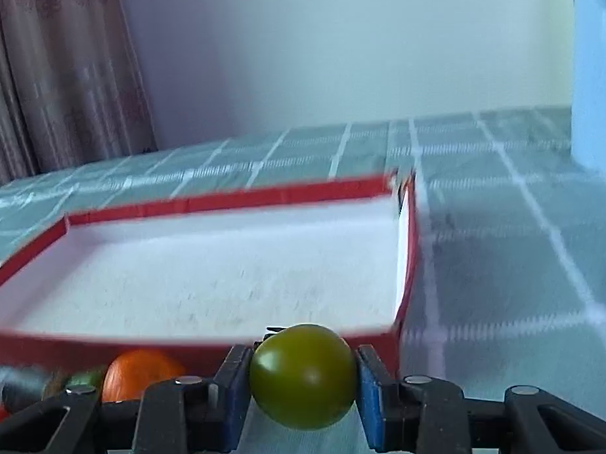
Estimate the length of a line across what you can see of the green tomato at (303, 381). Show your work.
Actual size ≈ 2.9 cm
Edge pixels: (303, 324), (303, 429)
Apparent size = 429 - 324 = 105 px
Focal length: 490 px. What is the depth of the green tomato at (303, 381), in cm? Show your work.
Distance = focal length * actual size / apparent size = 490 * 2.9 / 105 = 13.5 cm
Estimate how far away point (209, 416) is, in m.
0.092
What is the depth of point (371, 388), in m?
0.106
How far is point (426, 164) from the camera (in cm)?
48.6
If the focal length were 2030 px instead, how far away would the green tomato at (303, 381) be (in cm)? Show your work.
Distance = focal length * actual size / apparent size = 2030 * 2.9 / 105 = 56.1 cm
